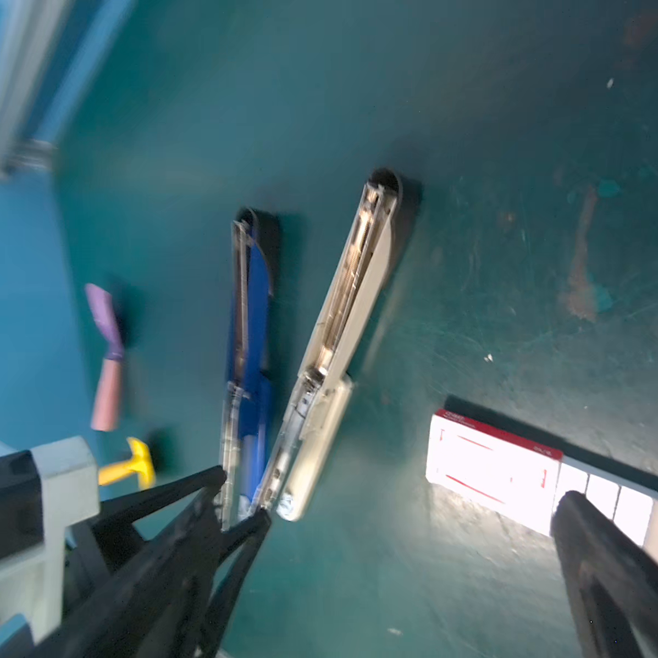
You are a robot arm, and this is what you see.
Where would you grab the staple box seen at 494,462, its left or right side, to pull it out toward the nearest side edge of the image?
right

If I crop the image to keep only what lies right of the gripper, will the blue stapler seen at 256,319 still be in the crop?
no

